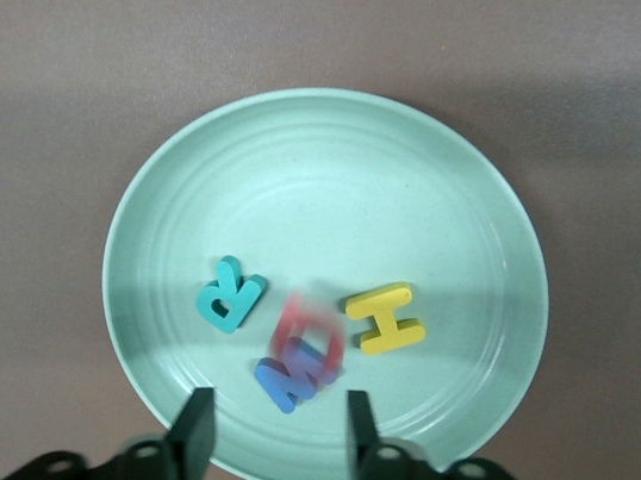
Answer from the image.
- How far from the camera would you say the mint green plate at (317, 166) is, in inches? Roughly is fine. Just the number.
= 8
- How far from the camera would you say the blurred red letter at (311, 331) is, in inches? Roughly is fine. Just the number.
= 9
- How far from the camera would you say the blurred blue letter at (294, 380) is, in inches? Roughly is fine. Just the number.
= 9
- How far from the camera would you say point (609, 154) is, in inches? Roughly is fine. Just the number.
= 8
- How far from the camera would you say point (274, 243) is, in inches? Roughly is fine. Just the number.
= 9
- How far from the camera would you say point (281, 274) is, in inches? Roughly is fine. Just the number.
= 9
